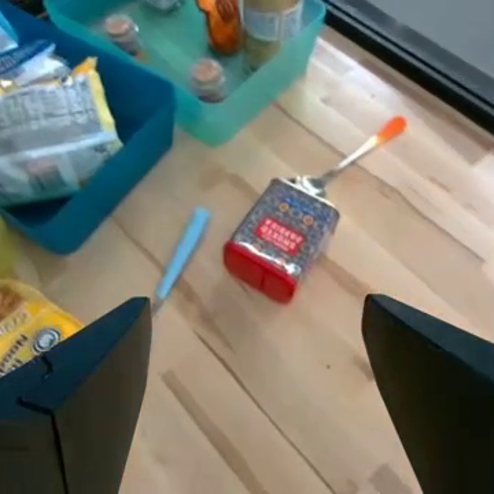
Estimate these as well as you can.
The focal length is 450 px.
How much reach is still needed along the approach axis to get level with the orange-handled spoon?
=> About 38.0 cm.
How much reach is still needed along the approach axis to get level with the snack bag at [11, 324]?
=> About 19.7 cm.
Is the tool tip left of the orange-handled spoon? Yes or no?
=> yes
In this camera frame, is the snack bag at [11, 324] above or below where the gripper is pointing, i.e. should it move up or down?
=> Direction: down.
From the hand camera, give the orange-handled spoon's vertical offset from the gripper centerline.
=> Shift 0.8 cm up to line up.
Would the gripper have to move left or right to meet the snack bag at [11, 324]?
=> Hmm, left.
